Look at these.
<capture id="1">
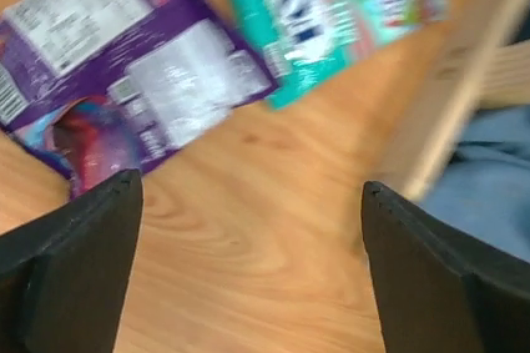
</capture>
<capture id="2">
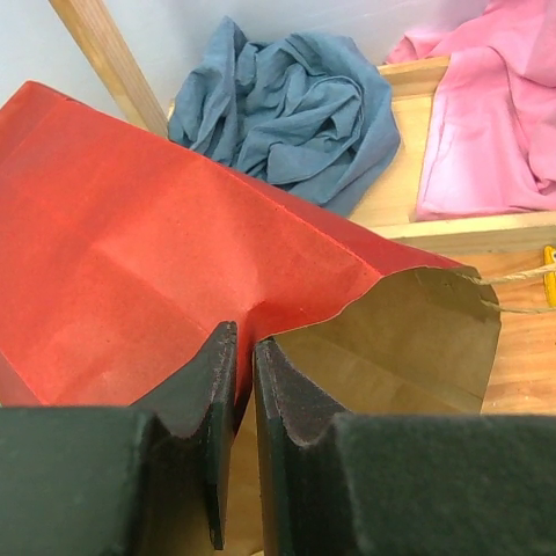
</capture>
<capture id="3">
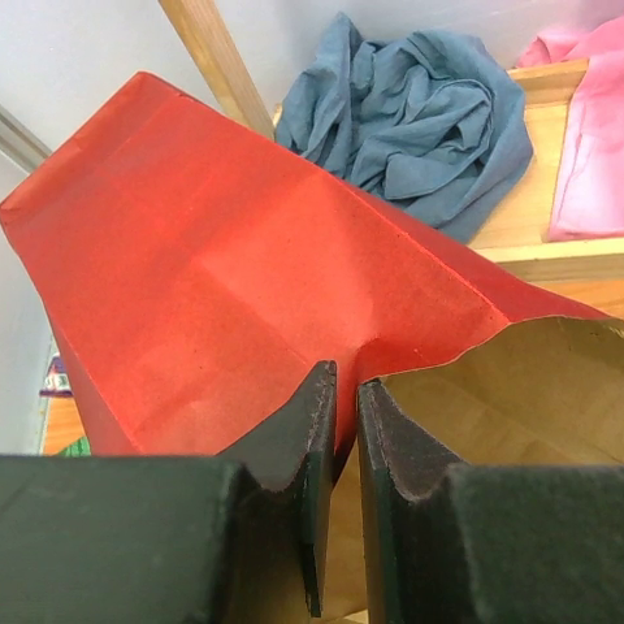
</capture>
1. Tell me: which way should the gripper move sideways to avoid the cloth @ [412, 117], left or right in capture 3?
left
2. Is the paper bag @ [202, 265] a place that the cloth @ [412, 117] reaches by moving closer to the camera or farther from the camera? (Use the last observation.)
closer
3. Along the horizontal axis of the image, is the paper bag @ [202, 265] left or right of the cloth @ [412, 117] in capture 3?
left
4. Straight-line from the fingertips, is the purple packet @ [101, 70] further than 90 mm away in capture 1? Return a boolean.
True
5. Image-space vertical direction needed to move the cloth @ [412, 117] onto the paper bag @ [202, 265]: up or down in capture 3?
down
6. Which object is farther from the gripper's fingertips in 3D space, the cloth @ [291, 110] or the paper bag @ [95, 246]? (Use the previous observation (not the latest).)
cloth
